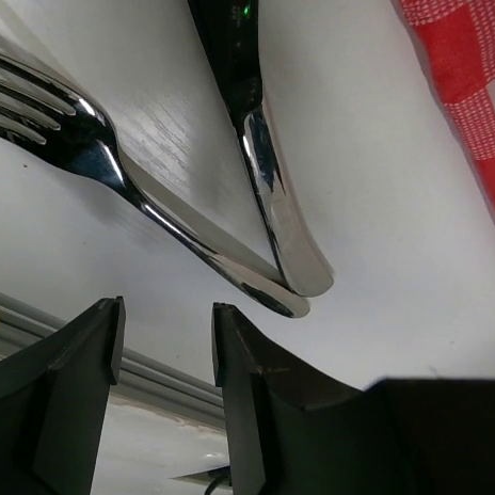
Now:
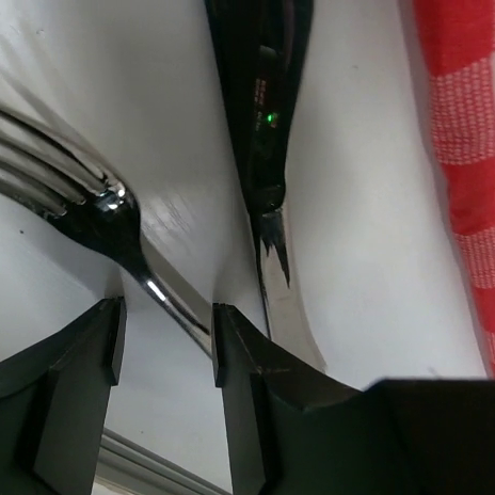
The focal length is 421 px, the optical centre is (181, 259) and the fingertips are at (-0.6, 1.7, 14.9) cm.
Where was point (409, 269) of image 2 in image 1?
[405, 151]
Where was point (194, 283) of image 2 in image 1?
[191, 198]
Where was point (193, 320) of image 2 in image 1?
[195, 238]
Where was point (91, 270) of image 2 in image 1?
[88, 197]
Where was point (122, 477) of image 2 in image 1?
[168, 404]
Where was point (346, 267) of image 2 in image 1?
[338, 159]
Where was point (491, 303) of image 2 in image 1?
out of view
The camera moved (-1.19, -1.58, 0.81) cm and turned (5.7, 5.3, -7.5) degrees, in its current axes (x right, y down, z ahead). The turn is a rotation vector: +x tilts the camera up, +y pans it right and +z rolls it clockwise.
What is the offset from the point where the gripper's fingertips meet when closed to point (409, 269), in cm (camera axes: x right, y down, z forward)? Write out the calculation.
Same point in image 1: (405, 151)
Lens distortion: small
Corrected for the turn = (405, 151) rotated by (-5.7, -5.3, 7.5) degrees = (363, 224)
Disparity in x = 363 - 409 = -46 px
Pixels from centre = 363 - 181 = 182 px
Depth = (focal length * move right - pixels from centre * move ahead) / disparity = (421 * (-1.19) - 182 * 0.81) / (-46) = (-500.99 - 147.42) / (-46) = -648.41 / (-46) = 14.1 cm
Right of the camera = (x - centre x) * depth / focal length = (409 - 181) * 14.1 / 421 = 7.6 cm
Down from the camera = (y - centre y) * depth / focal length = (269 - 259) * 14.1 / 421 = 0.3 cm
From the fingertips = (right, down, depth) - fingertips = (7.6, 0.3, 14.1) - (-0.6, 1.7, 14.9) = (8.2, -1.4, -0.8) cm
Between the fingers? no
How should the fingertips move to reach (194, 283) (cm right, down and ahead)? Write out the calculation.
Same point in image 1: (191, 198)
Lens distortion: small
Corrected for the turn = (191, 198) rotated by (-5.7, -5.3, 7.5) degrees = (157, 239)
Disparity in y = 239 - 283 = -44 px
Pixels from centre = 239 - 259 = -20 px
Depth = (focal length * move down - pixels from centre * move ahead) / disparity = (421 * (-1.58) - (-20) * 0.81) / (-44) = (-665.18 - (-16.2)) / (-44) = -648.98 / (-44) = 14.7 cm
Right of the camera = (x - centre x) * depth / focal length = (194 - 181) * 14.7 / 421 = 0.5 cm
Down from the camera = (y - centre y) * depth / focal length = (283 - 259) * 14.7 / 421 = 0.8 cm
From the fingertips = (right, down, depth) - fingertips = (0.5, 0.8, 14.7) - (-0.6, 1.7, 14.9) = (1.1, -0.9, -0.2) cm
Between the fingers? maybe
